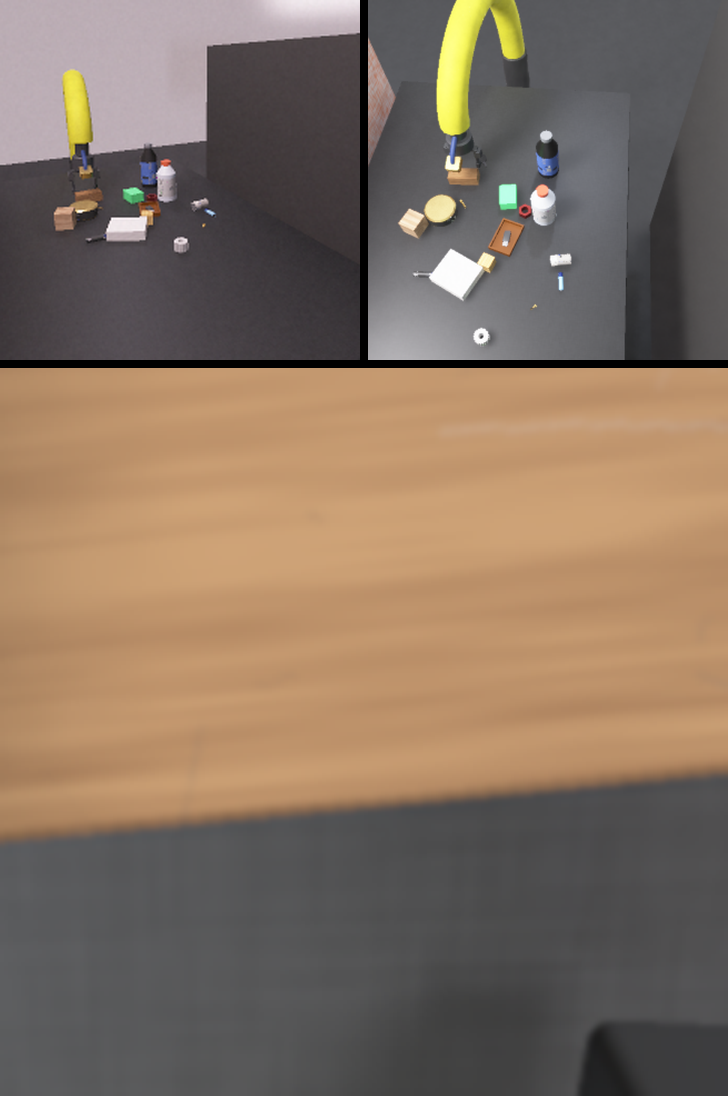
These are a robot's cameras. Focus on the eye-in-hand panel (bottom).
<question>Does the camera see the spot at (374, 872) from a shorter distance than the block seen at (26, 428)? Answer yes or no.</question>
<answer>no</answer>
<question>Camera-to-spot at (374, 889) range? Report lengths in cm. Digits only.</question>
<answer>11.0</answer>
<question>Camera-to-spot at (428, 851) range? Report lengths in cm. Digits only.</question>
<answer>11.0</answer>
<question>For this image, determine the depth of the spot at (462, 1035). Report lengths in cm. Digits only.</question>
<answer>11.7</answer>
